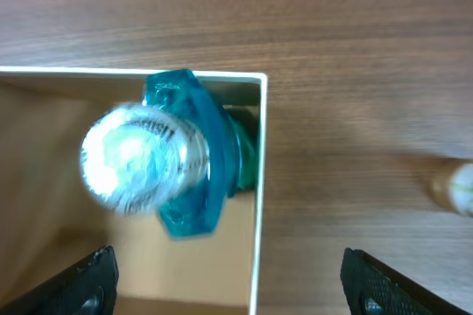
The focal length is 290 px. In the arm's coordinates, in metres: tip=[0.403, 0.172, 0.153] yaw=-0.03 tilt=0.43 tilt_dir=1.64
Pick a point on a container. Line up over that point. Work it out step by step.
Container: pixel (35, 222)
Where the gripper would land: (245, 195)
Offset right in the image ≈ -0.174 m
Offset up in the image ≈ -0.022 m
Image right, in the arm's axes = (cos(yaw), sin(yaw)) = (cos(-0.03), sin(-0.03)) = (1.000, -0.030)
Image up, in the arm's axes = (-sin(yaw), cos(yaw)) = (0.030, 1.000)
Move = offset right × image right + offset up × image up = -0.174 × (1.000, -0.030) + (-0.022) × (0.030, 1.000) = (-0.175, -0.017) m
New position = tip + move = (0.403, 0.172) + (-0.175, -0.017) = (0.228, 0.155) m
Distance to move = √((-0.175)² + (-0.017)²) = 0.176 m
Already lined up (within 0.02 m)? 0.176 ≥ 0.02, so no
